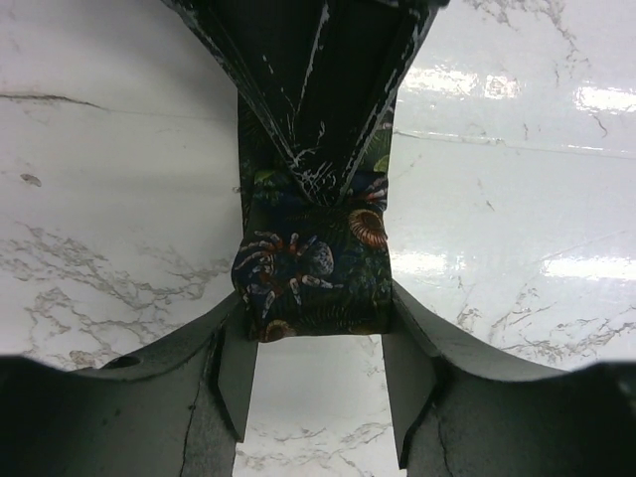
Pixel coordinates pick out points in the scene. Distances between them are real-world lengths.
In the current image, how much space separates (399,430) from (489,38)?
153mm

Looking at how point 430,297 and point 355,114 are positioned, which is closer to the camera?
point 355,114

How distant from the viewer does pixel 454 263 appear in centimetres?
18.1

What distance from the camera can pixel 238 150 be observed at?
15.7 cm

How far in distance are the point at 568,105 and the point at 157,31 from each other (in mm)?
173

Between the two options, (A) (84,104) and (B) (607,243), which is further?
(B) (607,243)

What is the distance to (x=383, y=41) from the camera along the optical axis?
10.1 cm

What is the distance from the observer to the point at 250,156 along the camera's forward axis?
0.16 meters

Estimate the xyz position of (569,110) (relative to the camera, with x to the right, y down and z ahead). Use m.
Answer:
(0.109, -0.057, 0.171)

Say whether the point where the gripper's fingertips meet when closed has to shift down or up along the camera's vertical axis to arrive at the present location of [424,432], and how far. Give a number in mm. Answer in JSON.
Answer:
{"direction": "down", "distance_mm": 23}

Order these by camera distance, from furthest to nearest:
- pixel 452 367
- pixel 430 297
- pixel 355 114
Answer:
pixel 430 297 → pixel 355 114 → pixel 452 367

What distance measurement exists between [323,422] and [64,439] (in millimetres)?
168

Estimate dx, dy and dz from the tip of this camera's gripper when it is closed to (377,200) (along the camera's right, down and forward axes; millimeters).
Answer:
(22, -34, 1)

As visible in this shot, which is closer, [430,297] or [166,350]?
[166,350]

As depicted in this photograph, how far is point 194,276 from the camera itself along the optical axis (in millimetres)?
167

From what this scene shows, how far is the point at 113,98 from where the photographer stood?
0.485 ft

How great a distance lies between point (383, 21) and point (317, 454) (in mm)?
191

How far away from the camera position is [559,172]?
177 millimetres

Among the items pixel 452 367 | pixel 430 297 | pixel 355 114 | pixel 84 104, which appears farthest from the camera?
pixel 430 297

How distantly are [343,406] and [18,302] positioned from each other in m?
0.15

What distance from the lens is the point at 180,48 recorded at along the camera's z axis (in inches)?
5.78

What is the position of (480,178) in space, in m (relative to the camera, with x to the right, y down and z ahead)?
(0.069, -0.028, 0.173)

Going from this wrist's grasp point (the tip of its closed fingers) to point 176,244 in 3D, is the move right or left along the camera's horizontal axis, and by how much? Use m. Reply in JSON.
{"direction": "left", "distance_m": 0.060}

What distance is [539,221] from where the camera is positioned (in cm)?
18.1

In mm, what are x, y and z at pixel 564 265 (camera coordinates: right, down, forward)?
(117, 12, 188)

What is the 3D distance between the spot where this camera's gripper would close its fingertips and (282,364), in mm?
53

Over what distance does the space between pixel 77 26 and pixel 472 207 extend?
173 mm
